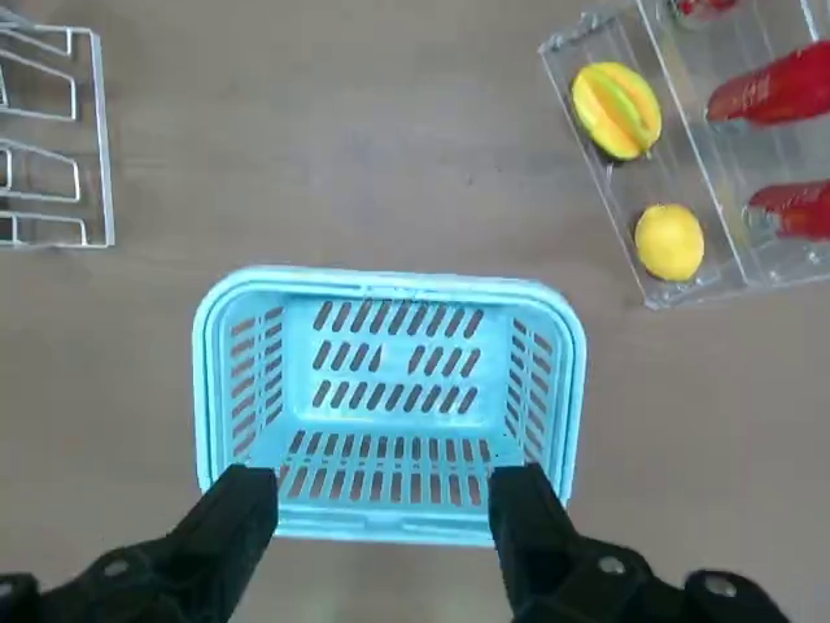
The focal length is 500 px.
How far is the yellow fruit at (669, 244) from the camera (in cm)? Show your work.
Physical span ≈ 8.1 cm
Edge pixels: (669, 204), (669, 282)
Span in pixels = 282 - 204 = 78 px
Depth = focal length × physical span / span in pixels = 500 × 8.1 / 78 = 51.9 cm
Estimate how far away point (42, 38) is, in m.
0.532
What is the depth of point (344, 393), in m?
0.600
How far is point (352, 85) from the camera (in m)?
0.540
